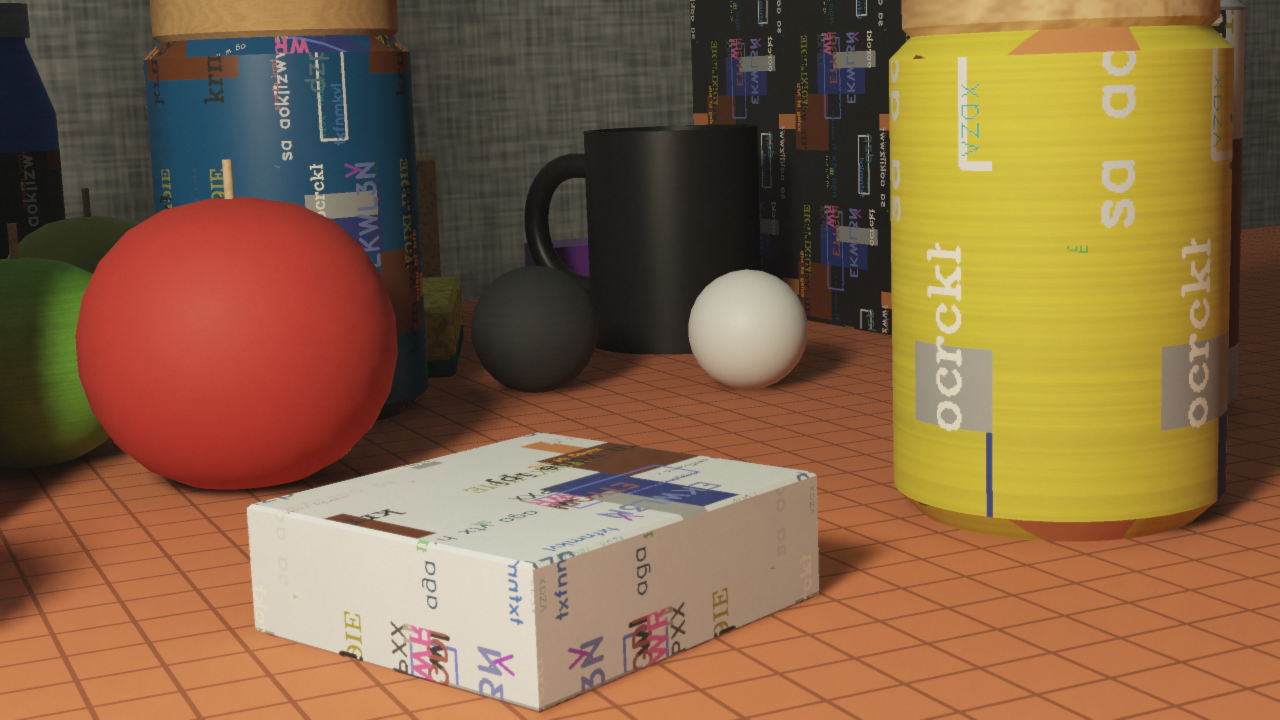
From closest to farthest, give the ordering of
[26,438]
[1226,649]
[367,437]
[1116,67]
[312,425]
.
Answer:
1. [1226,649]
2. [1116,67]
3. [312,425]
4. [26,438]
5. [367,437]

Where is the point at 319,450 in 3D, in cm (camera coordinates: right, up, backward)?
(-8.2, -2.3, -45.0)

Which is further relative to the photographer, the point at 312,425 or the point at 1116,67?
the point at 312,425

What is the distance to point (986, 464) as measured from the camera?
15.18 inches

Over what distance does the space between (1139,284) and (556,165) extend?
37.1cm

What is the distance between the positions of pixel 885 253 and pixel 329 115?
0.831ft

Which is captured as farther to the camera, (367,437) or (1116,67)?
(367,437)

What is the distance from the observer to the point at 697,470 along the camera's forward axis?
13.91 inches

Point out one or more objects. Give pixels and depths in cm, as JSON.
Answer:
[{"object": "mug", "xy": [655, 225], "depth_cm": 65.9}, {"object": "ball", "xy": [534, 329], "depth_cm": 57.1}]

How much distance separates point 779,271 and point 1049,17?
1.287 ft

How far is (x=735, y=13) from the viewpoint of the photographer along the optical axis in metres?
0.765

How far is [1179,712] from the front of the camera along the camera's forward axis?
11.18 inches

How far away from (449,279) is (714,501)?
404mm

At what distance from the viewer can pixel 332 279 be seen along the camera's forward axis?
1.453ft

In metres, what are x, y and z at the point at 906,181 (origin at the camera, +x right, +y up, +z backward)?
(0.060, 0.040, -0.395)

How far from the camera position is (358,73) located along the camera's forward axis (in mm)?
531

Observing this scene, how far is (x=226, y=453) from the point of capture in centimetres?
43.7

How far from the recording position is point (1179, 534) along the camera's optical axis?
0.390 meters
